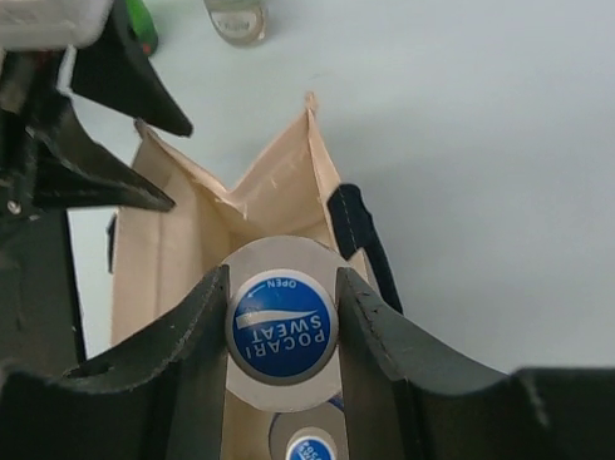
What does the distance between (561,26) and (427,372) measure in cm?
60.5

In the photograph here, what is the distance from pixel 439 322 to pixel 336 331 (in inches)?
15.76

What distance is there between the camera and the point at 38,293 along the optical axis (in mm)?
518

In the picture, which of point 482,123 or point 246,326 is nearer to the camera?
point 246,326

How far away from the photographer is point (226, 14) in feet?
1.631

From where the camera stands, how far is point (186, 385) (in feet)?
0.254

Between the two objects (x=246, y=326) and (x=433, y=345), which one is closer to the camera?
(x=433, y=345)

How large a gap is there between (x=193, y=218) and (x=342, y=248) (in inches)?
4.46

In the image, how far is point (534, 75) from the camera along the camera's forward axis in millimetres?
544

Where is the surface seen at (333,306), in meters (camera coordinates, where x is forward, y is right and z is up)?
(0.123, 0.006, -0.019)

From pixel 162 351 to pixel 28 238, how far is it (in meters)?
0.530

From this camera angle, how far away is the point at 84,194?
267 mm

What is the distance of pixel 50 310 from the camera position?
515 millimetres

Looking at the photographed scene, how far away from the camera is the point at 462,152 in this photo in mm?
530

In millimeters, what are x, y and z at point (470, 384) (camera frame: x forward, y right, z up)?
(66, 22, -21)

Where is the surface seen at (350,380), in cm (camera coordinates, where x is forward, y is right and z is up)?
(11.6, 1.0, -3.5)

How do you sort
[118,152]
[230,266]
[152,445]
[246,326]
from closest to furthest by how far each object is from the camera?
[152,445], [246,326], [230,266], [118,152]

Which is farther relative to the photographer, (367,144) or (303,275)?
(367,144)

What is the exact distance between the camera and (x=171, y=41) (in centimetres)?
57.1

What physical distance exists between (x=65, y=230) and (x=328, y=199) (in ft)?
1.236

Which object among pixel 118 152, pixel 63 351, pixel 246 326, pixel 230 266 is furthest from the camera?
pixel 118 152

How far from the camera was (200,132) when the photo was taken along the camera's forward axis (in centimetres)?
54.8

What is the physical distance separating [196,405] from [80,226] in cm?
50.7
